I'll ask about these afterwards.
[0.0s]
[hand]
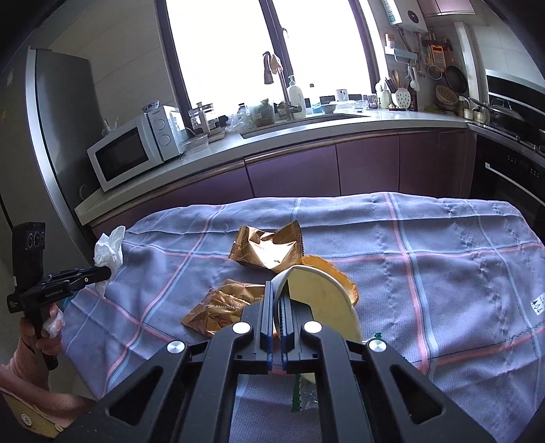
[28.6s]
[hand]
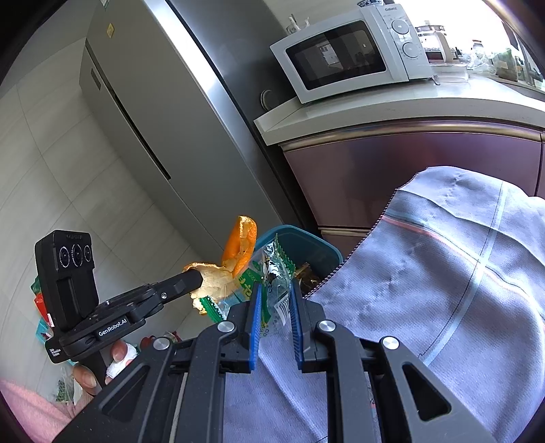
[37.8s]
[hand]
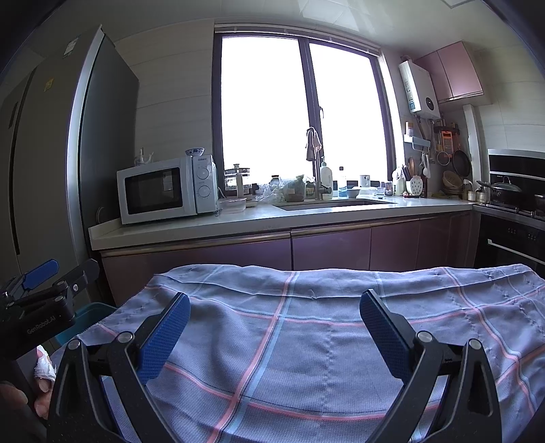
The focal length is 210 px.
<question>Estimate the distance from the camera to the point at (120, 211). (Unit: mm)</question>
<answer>737 millimetres</answer>
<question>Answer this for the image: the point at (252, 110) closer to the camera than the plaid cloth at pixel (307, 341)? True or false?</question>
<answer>false</answer>
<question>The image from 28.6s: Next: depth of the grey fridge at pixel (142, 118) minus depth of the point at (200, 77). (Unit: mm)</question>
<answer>190 millimetres</answer>
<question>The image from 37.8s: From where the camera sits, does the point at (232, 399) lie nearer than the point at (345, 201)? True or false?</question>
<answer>true</answer>
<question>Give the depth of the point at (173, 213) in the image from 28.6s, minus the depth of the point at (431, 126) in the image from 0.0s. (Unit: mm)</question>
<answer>369 millimetres</answer>
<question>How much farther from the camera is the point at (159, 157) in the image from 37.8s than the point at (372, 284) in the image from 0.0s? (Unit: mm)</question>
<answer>827 millimetres</answer>
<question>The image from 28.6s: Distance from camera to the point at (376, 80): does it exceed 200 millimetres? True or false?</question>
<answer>true</answer>
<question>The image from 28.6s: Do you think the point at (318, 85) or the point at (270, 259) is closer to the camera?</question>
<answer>the point at (270, 259)</answer>
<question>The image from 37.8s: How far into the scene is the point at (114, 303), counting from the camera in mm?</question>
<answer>658 millimetres</answer>
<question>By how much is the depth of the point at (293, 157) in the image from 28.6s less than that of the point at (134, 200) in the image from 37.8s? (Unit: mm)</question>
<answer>200 millimetres</answer>
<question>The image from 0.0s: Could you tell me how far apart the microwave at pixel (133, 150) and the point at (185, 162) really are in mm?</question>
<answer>318 millimetres</answer>
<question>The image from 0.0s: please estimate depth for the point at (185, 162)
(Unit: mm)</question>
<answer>662 millimetres</answer>
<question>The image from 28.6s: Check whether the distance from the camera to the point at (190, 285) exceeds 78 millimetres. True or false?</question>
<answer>true</answer>
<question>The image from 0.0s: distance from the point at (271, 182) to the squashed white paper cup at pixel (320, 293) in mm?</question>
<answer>644 millimetres</answer>
